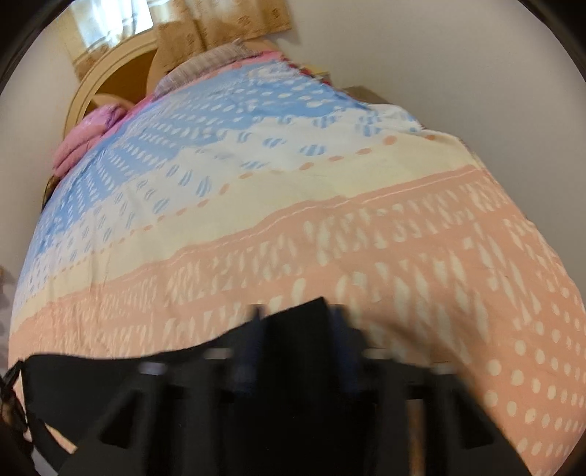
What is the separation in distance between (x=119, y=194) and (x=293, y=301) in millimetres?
422

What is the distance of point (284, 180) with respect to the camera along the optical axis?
21.0 cm

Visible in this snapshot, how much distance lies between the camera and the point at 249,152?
263 millimetres

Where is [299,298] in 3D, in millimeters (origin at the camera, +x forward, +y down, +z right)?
(141, 30, 3)

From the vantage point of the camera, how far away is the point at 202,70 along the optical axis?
0.812 meters

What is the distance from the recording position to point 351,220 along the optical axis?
163 mm

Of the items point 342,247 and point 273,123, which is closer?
point 342,247

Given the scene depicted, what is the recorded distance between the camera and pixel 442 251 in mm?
128

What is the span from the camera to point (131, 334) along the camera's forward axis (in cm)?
16.8

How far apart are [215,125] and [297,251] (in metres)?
0.349

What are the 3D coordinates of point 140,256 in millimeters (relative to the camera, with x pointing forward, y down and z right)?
(227, 6, -190)

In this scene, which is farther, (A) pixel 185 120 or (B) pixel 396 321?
(A) pixel 185 120

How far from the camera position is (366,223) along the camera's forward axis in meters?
0.158

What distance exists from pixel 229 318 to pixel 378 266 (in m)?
0.107

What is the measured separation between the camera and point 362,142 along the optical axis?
0.702 ft

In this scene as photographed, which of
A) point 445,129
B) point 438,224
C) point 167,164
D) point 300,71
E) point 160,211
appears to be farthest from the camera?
point 445,129

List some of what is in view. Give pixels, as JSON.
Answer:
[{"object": "pants", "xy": [111, 388]}]

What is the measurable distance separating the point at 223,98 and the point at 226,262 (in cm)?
51.9
